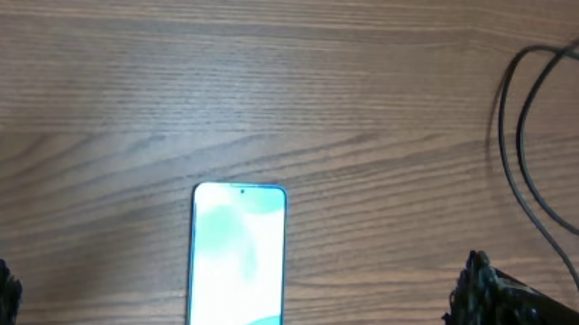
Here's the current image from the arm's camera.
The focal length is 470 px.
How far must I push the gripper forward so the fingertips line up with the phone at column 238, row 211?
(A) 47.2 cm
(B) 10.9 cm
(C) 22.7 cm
C
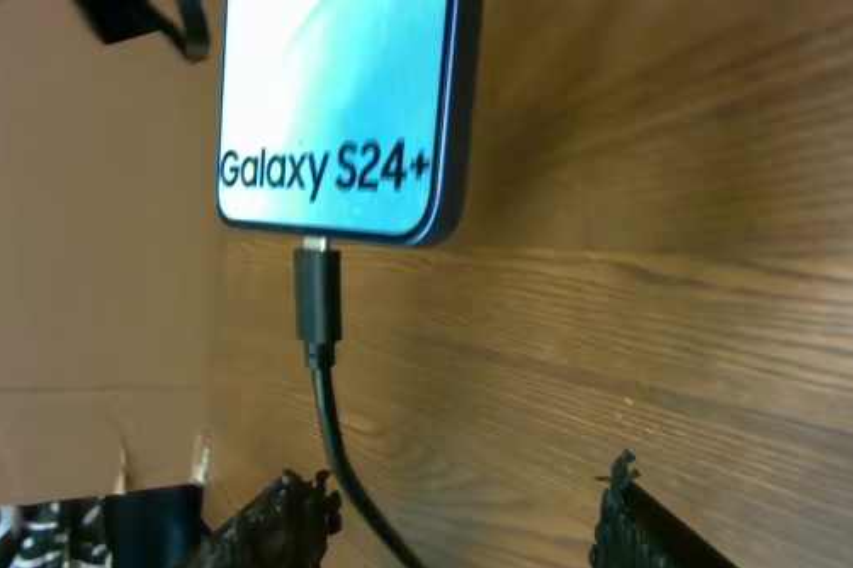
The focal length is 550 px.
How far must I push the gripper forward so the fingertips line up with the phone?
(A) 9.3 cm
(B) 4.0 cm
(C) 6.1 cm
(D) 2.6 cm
B
